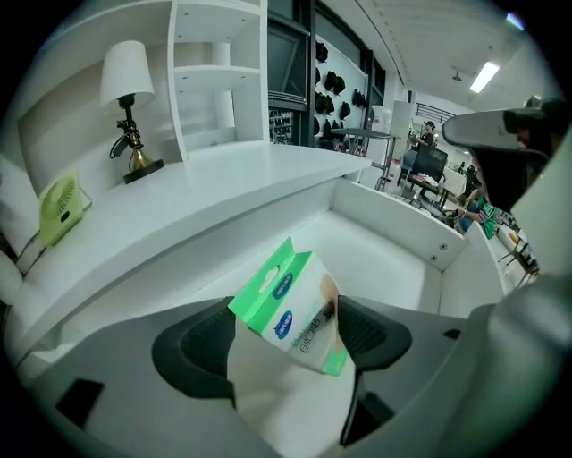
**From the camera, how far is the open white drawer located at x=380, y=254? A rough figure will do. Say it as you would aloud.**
Two hundred twenty-three millimetres

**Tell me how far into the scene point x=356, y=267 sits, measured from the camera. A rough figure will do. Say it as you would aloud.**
Two hundred four millimetres

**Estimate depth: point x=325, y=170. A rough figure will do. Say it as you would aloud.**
One hundred sixty-three millimetres

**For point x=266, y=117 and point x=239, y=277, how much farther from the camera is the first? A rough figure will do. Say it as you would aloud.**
One hundred sixty-eight millimetres

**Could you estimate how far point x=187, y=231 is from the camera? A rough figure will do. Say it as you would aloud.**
Eighty-nine millimetres

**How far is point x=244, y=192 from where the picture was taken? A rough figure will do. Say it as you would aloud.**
One hundred twelve millimetres

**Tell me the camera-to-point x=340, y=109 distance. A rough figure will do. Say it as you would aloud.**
One thousand four hundred twenty-four millimetres

